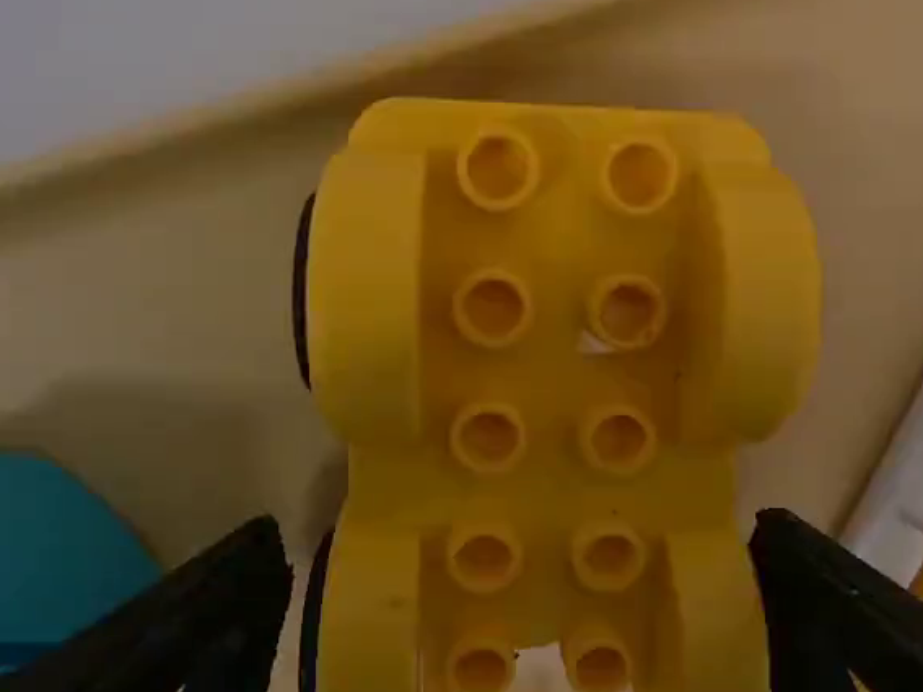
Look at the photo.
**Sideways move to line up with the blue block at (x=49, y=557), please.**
Probably 64 mm left.

